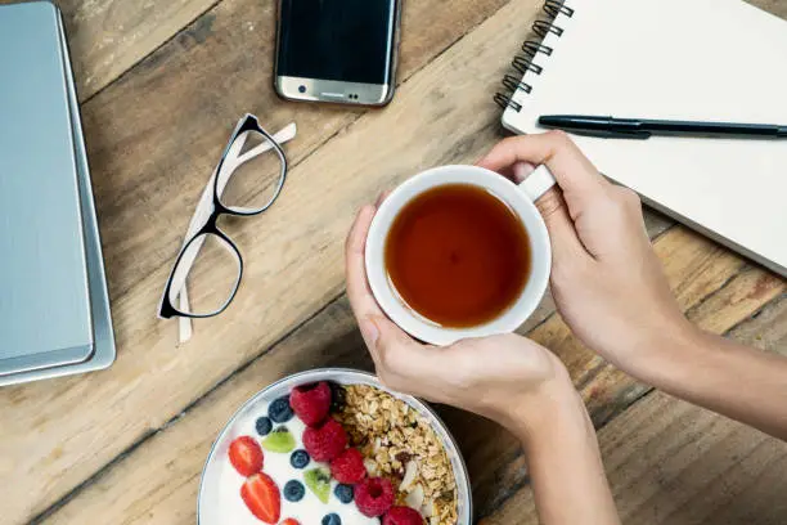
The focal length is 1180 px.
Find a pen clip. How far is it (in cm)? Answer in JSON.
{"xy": [615, 134], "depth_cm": 67.9}
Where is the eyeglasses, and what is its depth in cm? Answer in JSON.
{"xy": [207, 241], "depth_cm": 70.5}
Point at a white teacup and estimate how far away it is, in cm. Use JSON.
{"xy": [503, 193], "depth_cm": 60.6}
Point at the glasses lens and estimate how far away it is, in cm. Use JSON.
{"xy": [251, 174], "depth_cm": 71.0}
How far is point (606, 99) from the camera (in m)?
0.69
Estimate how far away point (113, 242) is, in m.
0.71
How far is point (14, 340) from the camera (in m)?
0.66
